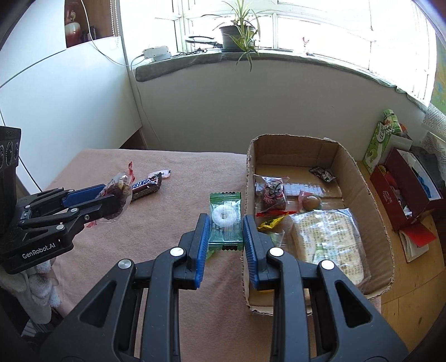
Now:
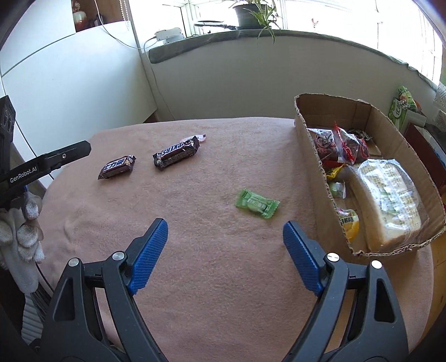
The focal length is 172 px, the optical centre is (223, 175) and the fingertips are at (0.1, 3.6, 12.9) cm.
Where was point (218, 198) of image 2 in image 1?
[170, 235]
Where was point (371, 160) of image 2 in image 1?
[317, 211]
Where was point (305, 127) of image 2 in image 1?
[254, 176]
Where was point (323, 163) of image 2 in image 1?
[267, 213]
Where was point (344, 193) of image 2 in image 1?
[281, 243]
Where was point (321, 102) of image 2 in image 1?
[283, 143]
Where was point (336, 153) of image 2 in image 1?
[283, 203]
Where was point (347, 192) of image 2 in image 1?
[287, 241]
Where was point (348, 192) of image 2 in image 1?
[289, 240]
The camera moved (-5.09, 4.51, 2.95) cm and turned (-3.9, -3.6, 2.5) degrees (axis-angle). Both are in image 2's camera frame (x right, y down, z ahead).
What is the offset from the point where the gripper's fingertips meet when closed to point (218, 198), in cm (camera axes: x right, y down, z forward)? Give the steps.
Same point in image 1: (170, 235)
Lens distortion: too large to triangulate
Estimated depth ≈ 20.7 cm
Right of the camera = (x - centre x) · depth / focal length = (218 - 223) · 20.7 / 172 = -0.6 cm
Down from the camera = (y - centre y) · depth / focal length = (198 - 175) · 20.7 / 172 = 2.8 cm
Offset = (right, down, depth) - fingertips = (-0.6, 2.8, 20.7) - (0.1, 3.6, 12.9) = (-0.7, -0.8, 7.8) cm
Would the fingertips close on that exact spot? no
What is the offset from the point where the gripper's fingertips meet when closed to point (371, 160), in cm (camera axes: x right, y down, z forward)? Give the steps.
Same point in image 1: (317, 211)
Lens distortion: too large to triangulate
Estimated depth ≈ 15.3 cm
Right of the camera ≈ 18.1 cm
Down from the camera ≈ -1.9 cm
Offset = (right, down, depth) - fingertips = (18.1, -1.9, 15.3) - (0.1, 3.6, 12.9) = (18.0, -5.5, 2.4) cm
Would the fingertips close on that exact spot? no
